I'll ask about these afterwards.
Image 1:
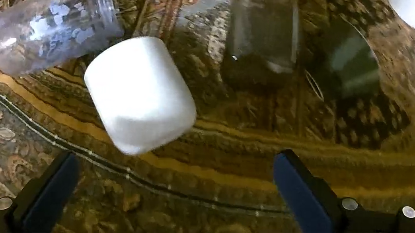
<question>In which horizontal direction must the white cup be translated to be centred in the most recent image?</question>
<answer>right</answer>
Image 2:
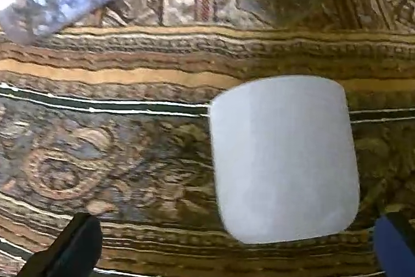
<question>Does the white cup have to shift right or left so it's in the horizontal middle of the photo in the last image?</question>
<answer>left</answer>
